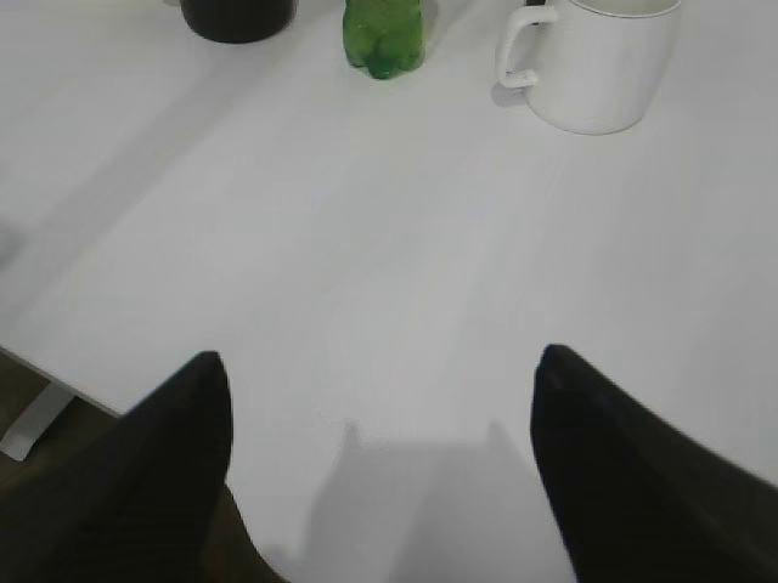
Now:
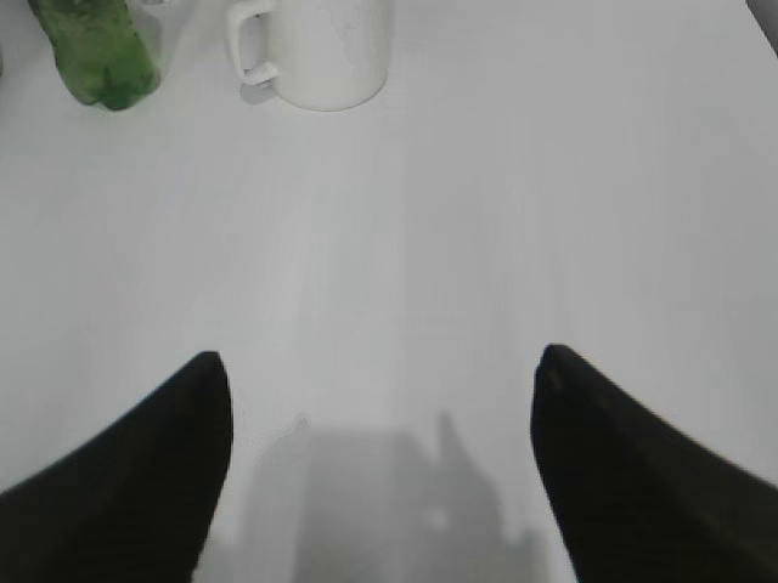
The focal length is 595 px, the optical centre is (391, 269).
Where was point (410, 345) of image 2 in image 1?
hidden
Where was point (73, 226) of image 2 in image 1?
[309, 170]
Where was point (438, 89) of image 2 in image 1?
[698, 142]
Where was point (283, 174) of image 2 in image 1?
[507, 181]
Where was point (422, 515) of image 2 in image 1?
[536, 568]
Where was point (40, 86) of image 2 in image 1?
[321, 39]
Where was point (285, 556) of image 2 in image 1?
[391, 541]
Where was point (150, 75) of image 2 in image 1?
[416, 54]
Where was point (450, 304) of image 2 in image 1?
[636, 369]
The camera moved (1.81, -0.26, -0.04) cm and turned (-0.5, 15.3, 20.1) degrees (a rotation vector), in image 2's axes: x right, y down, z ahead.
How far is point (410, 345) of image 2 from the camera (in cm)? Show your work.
Match in image 1: hidden, so can't triangulate
Estimated depth ≈ 32.0 cm
